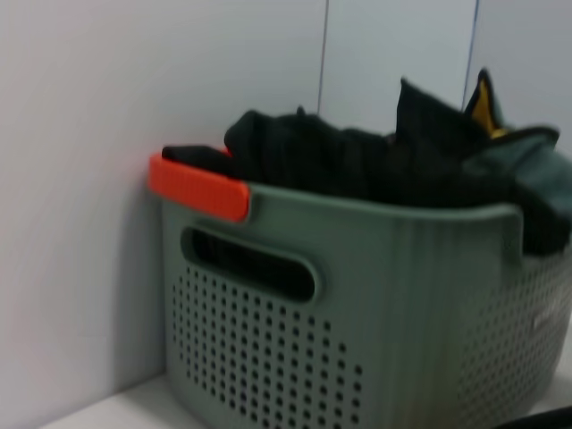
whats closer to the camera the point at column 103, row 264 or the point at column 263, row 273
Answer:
The point at column 263, row 273
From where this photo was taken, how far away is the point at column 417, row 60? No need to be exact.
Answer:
72 cm
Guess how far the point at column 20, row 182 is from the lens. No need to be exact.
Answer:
35 cm
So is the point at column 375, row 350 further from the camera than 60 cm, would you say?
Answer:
No
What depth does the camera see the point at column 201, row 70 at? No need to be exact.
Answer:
44 cm
